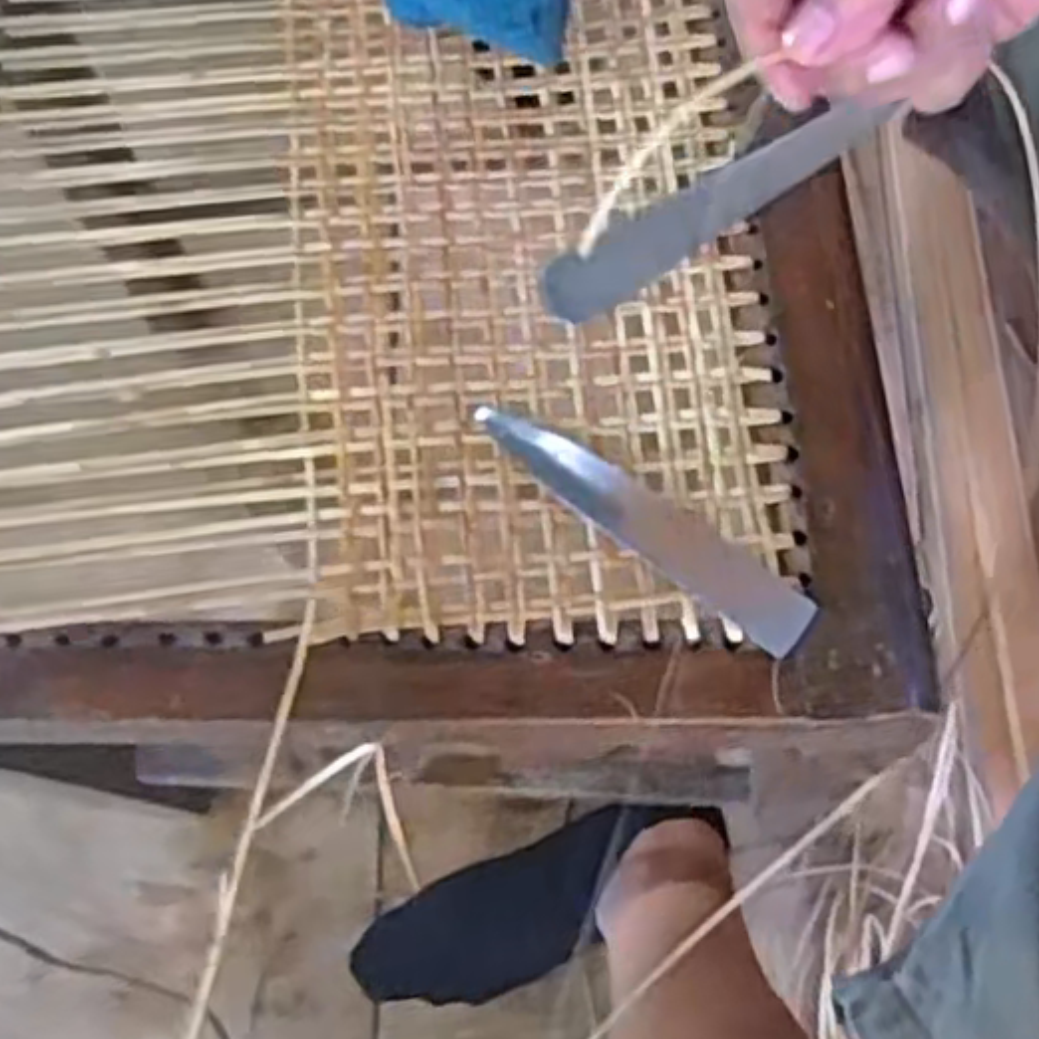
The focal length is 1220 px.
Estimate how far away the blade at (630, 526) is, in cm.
43.4
